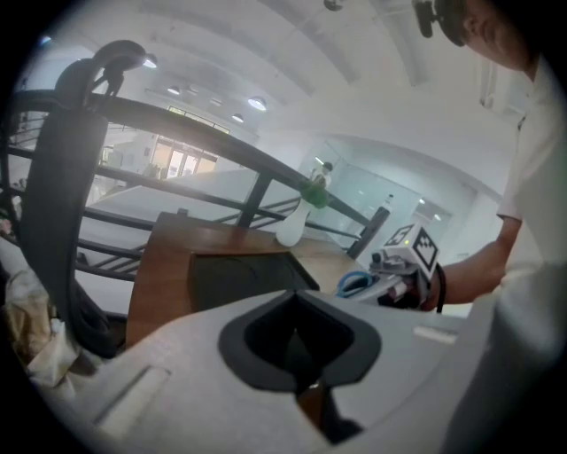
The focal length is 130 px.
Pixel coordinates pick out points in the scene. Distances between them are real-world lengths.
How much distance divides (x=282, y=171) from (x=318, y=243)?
48.0cm

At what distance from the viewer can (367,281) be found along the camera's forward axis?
0.603 feet

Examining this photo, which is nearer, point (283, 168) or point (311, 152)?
point (283, 168)

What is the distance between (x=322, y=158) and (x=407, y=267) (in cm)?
409.7

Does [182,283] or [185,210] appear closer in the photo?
[182,283]

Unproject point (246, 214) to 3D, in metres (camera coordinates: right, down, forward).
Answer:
(-0.187, -0.048, 0.565)

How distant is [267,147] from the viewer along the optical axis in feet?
16.02

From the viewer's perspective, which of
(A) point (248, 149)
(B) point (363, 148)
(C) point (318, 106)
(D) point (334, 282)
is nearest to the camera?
(A) point (248, 149)

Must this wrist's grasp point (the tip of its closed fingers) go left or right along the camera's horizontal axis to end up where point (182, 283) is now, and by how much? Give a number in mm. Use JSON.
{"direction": "left", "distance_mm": 211}

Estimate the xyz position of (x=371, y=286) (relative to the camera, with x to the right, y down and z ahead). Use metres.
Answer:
(0.110, 0.083, 0.154)

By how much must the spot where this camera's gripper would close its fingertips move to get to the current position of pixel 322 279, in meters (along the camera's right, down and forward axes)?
(0.117, 0.152, 0.364)

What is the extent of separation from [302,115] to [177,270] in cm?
450.7

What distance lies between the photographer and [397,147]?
1.44 metres

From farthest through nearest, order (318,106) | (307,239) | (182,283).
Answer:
(318,106) → (307,239) → (182,283)

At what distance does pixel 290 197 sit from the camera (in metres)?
2.53

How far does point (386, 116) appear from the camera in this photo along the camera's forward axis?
1533 millimetres

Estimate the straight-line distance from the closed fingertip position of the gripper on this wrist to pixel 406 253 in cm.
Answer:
15.7

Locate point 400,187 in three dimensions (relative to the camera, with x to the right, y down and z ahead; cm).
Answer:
(293.2, -100.3, 289.7)

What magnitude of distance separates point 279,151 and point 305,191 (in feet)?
14.54

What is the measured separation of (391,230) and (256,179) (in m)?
3.74

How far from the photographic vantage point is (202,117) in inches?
169.12

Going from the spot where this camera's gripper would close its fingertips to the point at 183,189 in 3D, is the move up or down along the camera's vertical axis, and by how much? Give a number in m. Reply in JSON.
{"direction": "up", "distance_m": 0.179}

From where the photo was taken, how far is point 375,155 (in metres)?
3.34

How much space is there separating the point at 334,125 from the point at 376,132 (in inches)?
40.24

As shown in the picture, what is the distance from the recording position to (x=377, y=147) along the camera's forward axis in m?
1.80

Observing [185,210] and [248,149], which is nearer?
[248,149]

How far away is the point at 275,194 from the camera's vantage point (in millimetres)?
2321
